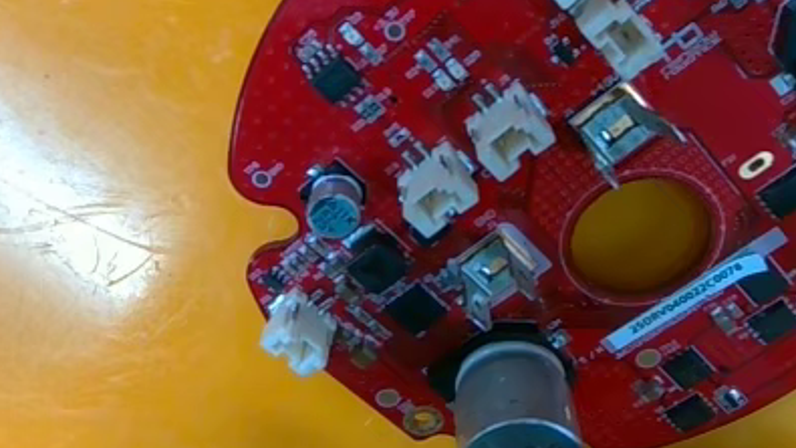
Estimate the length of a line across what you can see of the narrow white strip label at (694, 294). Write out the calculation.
Real size ≈ 2.4 cm
Edges: (604, 347), (761, 256)
Size in pixels = √((761 - 604)² + (347 - 256)²) = 181 px
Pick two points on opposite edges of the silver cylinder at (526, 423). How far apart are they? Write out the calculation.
Real size ≈ 1.5 cm
Edges: (457, 429), (575, 420)
Size in pixels = √((575 - 457)² + (429 - 420)²) = 118 px
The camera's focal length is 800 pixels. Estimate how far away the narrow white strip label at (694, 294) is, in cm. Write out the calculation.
Depth = focal length · real size / size in pixels = 800 · 2.4 / 181 = 10.6 cm
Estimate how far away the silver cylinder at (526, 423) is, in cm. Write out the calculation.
Depth = focal length · real size / size in pixels = 800 · 1.5 / 118 = 10.2 cm
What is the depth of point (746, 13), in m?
0.09
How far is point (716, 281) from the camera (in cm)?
10.5
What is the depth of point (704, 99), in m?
0.09
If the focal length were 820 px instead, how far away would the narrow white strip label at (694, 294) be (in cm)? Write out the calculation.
Depth = focal length · real size / size in pixels = 820 · 2.4 / 181 = 10.9 cm
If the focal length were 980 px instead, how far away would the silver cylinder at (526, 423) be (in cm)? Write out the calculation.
Depth = focal length · real size / size in pixels = 980 · 1.5 / 118 = 12.5 cm
